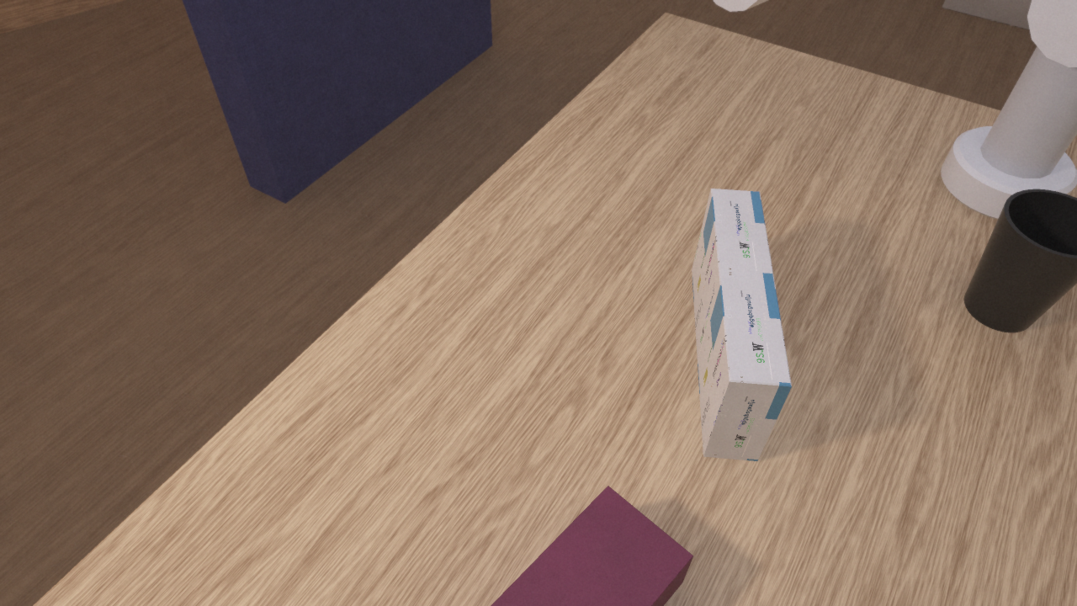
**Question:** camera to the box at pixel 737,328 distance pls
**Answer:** 455 mm

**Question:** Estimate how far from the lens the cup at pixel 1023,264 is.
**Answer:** 517 mm

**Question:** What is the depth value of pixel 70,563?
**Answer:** 1179 mm

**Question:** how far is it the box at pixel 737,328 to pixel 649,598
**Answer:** 168 mm

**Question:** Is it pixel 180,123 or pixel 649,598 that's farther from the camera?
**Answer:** pixel 180,123

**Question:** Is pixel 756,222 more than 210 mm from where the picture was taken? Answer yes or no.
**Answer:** yes

